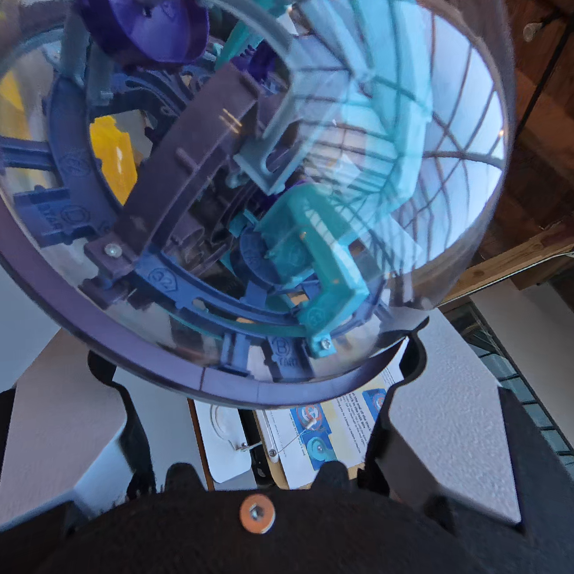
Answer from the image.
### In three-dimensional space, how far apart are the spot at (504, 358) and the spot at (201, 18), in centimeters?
446.5cm

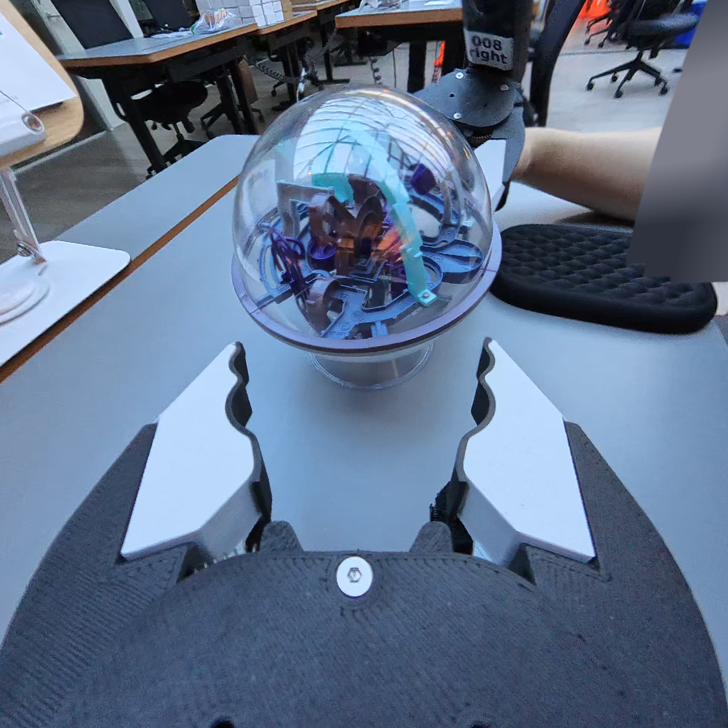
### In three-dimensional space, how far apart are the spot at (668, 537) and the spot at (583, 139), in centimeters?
35.7cm

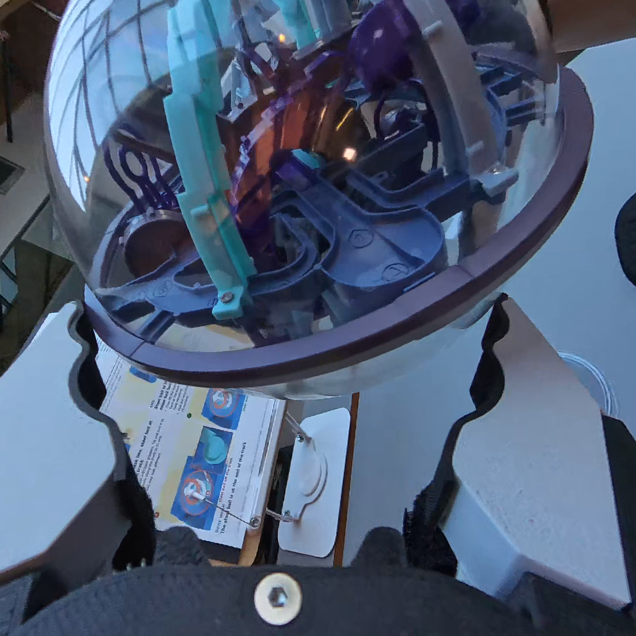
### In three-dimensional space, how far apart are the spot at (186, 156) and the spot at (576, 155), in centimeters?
8.9cm

